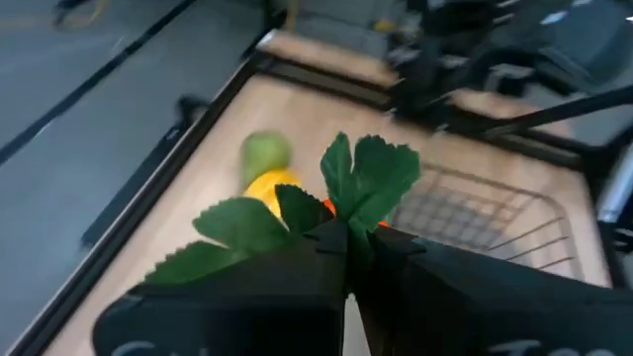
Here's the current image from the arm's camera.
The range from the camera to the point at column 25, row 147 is 159.3 centimeters.
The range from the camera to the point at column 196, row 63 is 216.2 centimeters.
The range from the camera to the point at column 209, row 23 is 248.5 centimeters.
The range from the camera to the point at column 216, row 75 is 211.5 centimeters.
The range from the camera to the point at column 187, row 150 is 55.6 centimeters.
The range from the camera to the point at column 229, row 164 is 55.9 centimeters.
